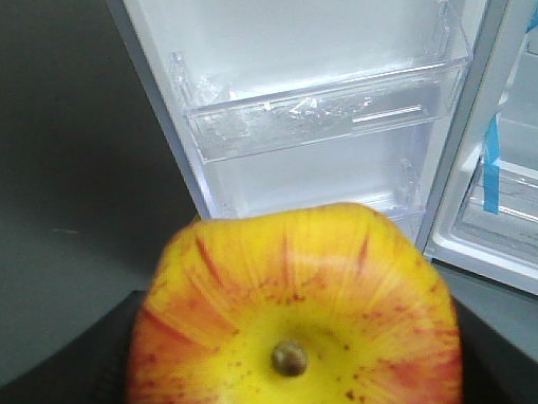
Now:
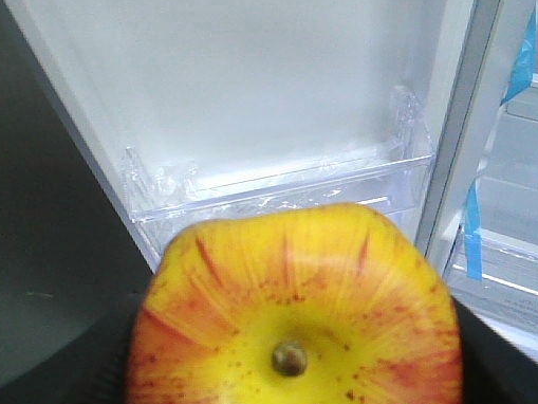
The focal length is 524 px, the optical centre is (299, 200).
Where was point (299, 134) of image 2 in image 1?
[336, 45]
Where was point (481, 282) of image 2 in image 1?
[497, 216]
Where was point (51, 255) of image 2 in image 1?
[75, 193]
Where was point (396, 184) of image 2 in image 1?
[430, 93]
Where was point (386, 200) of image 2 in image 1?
[419, 109]
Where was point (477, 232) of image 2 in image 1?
[496, 163]
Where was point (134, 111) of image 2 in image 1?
[183, 13]
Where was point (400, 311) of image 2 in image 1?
moved
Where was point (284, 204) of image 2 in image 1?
[320, 113]
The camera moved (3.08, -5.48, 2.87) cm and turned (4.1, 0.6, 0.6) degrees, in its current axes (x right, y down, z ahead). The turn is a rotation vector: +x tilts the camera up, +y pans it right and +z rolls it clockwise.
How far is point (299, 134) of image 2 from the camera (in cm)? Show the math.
Same point in image 1: (336, 45)
Lens distortion: small
With the camera's turn undone = (336, 45) rotated by (-4.1, -0.6, -0.6) degrees = (328, 85)
Disparity in y = 85 − 134 = -49 px
Pixels from centre = 85 − 200 = -115 px
Depth = (focal length × move down − pixels from centre × move ahead) / disparity = (524 × (-5.48) − (-115) × 2.87) / (-49) = (-2871.52 − (-330.05)) / (-49) = -2541.47 / (-49) = 51.9 cm
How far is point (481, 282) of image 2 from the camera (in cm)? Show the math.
Same point in image 1: (497, 216)
Lens distortion: small
With the camera's turn undone = (497, 216) rotated by (-4.1, -0.6, -0.6) degrees = (492, 251)
Disparity in y = 251 − 282 = -31 px
Pixels from centre = 251 − 200 = 51 px
Depth = (focal length × move down − pixels from centre × move ahead) / disparity = (524 × (-5.48) − 51 × 2.87) / (-31) = (-2871.52 − 146.37) / (-31) = -3017.89 / (-31) = 97.4 cm
